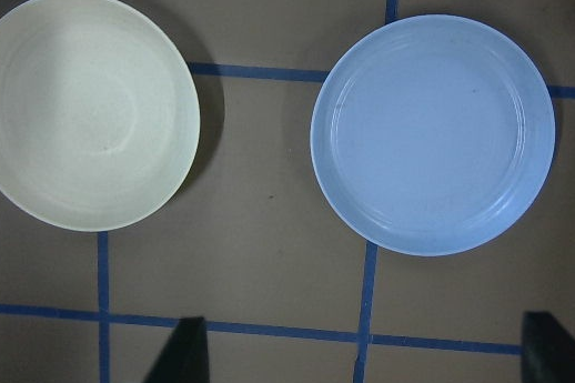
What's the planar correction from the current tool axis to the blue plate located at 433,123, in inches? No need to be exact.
right: 3 inches, up: 2 inches
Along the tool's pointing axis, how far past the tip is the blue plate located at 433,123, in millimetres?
289 millimetres
